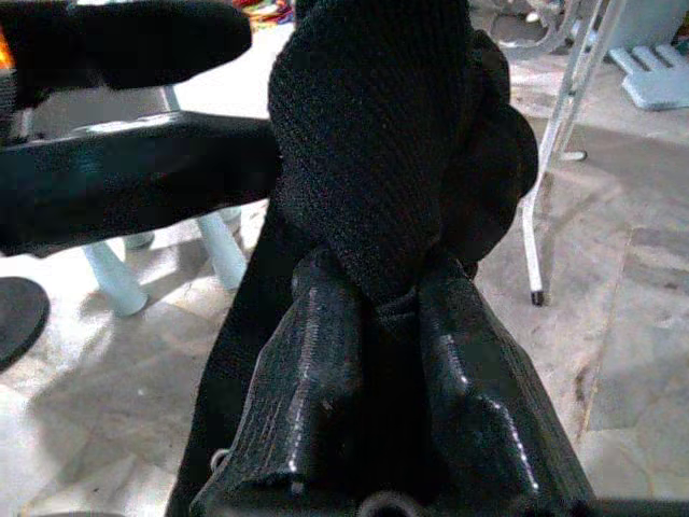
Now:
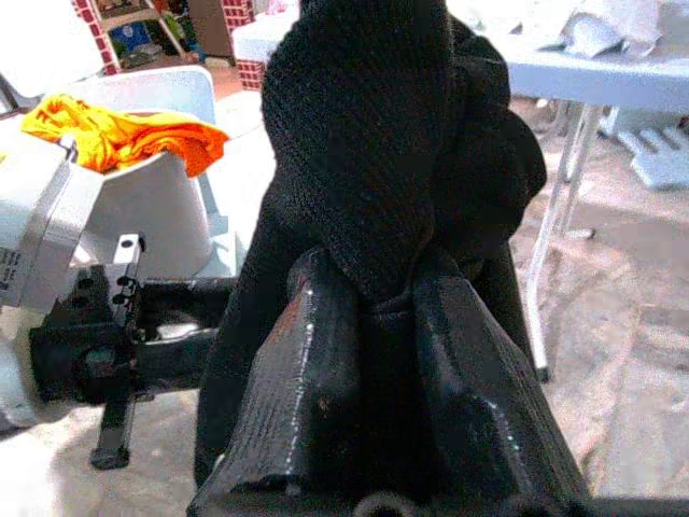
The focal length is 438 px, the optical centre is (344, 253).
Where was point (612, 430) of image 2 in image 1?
[604, 347]
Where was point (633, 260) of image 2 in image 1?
[624, 181]
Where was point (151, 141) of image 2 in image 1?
hidden
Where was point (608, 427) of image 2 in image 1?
[601, 344]
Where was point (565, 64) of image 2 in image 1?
out of view
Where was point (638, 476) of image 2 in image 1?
[630, 390]
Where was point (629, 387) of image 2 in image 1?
[620, 306]
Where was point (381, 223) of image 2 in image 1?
moved
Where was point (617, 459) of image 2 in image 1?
[610, 375]
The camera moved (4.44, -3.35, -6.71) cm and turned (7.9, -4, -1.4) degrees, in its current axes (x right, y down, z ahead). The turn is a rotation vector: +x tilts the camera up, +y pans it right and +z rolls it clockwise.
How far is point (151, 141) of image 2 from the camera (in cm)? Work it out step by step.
In image 1: hidden, so can't triangulate
Depth ≈ 79.3 cm
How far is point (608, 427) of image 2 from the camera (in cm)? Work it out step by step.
In image 1: (601, 344)
Lens distortion: small
With the camera's turn undone = (601, 344) rotated by (-7.9, 4, 1.4) degrees = (653, 423)
Shift in x = 653 - 608 = 45 px
Pixels from centre = 653 - 344 = 309 px
Depth = (focal length * move right - pixels from centre * move ahead) / shift = (438 * 4.44 - 309 * (-6.71)) / 45 = (1944.72 - (-2073.39)) / 45 = 4018.11 / 45 = 89.3 cm
